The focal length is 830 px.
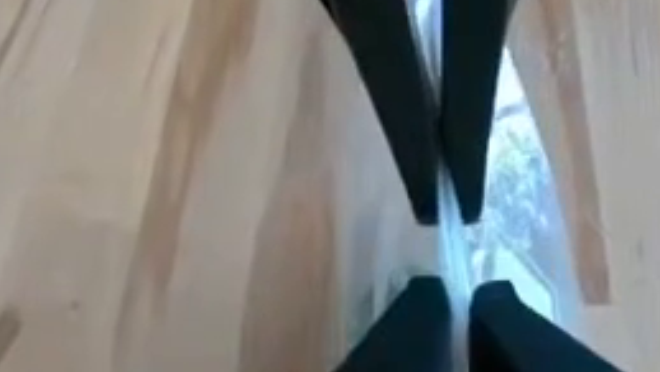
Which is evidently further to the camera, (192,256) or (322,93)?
(322,93)

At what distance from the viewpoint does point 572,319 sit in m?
0.293

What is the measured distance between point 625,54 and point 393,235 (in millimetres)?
147

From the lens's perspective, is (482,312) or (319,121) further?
(319,121)

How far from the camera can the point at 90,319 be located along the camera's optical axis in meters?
0.292

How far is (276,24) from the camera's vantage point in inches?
14.75

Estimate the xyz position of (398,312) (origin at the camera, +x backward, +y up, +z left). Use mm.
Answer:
(-94, -14, -8)

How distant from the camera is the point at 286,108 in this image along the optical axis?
1.140ft

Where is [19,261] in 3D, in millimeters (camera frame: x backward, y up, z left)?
(-305, -27, 111)

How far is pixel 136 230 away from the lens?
0.312 metres

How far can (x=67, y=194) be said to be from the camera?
32.1 cm

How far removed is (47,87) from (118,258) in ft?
0.301

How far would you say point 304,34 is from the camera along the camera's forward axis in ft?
1.220

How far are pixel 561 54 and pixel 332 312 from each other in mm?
165

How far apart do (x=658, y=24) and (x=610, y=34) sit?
0.026 metres

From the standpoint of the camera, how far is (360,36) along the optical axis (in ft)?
0.433

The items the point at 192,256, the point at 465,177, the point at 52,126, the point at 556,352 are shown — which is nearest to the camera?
the point at 556,352

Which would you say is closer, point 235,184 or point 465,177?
point 465,177

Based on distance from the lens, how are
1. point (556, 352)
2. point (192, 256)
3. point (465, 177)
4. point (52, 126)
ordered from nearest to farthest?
point (556, 352) < point (465, 177) < point (192, 256) < point (52, 126)

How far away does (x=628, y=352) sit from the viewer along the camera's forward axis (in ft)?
0.937

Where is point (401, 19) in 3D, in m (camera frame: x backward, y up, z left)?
(-0.131, 0.027, -0.012)

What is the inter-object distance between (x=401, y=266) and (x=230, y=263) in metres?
0.063

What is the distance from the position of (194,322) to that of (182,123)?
0.090m
